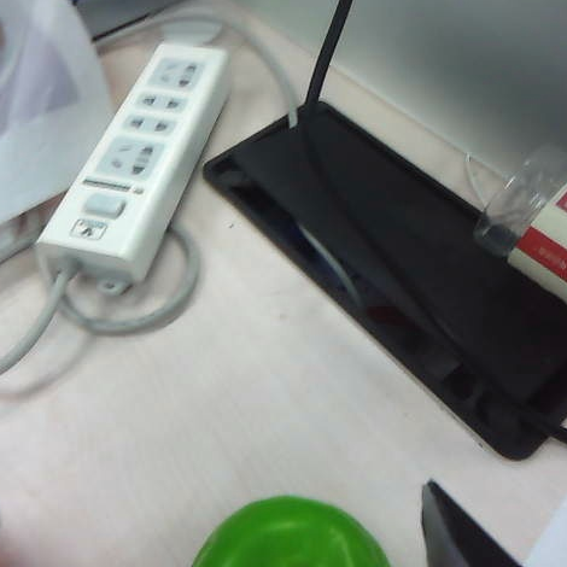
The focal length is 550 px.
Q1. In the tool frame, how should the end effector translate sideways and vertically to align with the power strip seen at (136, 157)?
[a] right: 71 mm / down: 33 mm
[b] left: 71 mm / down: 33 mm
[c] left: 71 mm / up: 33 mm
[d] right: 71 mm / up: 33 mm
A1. [b] left: 71 mm / down: 33 mm

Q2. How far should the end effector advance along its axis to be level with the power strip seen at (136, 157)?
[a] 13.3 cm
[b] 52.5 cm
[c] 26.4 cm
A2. [c] 26.4 cm

